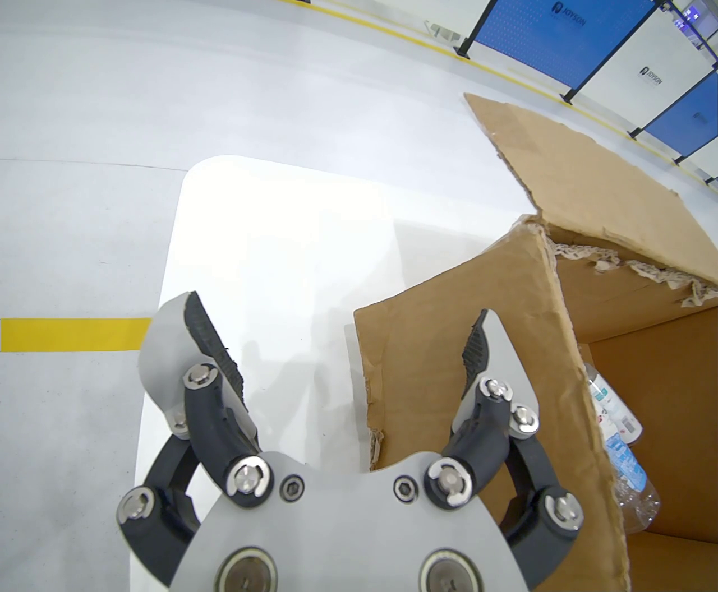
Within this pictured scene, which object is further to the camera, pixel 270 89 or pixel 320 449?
pixel 270 89

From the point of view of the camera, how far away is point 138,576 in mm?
140

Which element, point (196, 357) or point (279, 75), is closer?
point (196, 357)

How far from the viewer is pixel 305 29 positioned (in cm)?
166.2

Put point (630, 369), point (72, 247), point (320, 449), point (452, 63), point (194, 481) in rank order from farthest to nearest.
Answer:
point (452, 63)
point (72, 247)
point (630, 369)
point (320, 449)
point (194, 481)

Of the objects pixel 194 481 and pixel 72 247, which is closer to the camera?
pixel 194 481

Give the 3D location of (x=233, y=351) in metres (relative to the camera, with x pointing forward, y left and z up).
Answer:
(0.205, 0.089, -0.038)

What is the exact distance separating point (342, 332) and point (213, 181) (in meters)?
0.19

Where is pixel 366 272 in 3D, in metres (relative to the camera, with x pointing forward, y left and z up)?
(0.274, -0.018, 0.029)

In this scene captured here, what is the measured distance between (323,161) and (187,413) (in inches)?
53.39

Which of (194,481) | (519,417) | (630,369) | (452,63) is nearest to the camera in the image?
(519,417)

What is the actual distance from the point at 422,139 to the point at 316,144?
2.231 feet

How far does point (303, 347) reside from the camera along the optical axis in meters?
0.22

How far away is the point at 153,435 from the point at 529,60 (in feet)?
12.35

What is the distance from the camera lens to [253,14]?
1573mm

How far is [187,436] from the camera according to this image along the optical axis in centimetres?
7.8

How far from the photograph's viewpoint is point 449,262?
31.9 centimetres

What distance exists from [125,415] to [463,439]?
0.92 metres

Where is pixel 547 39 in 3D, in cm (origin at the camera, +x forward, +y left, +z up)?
(219.4, -182.1, 239.7)

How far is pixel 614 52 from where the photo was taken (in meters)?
2.33

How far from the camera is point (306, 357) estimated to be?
222 millimetres

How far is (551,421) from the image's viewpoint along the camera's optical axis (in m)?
0.10

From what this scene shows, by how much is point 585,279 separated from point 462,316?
9.1cm
